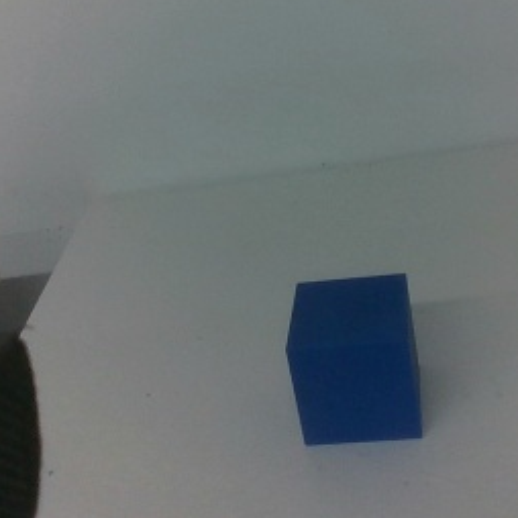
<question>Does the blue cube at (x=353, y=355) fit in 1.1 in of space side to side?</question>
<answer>No</answer>
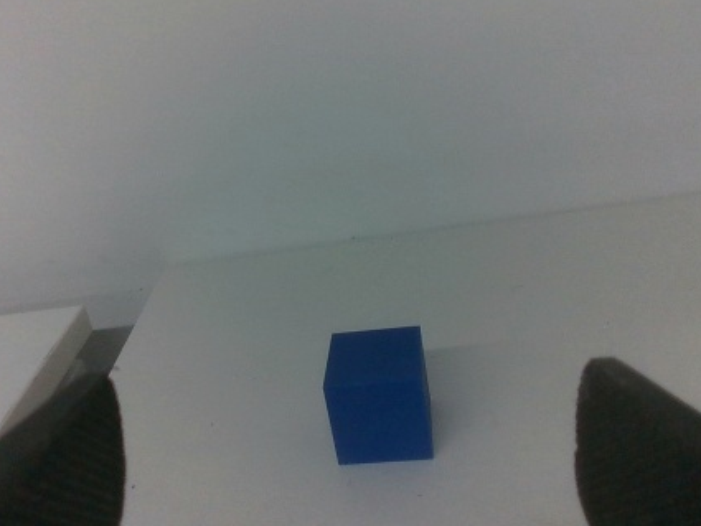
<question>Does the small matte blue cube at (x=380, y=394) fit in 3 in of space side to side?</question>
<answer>Yes</answer>
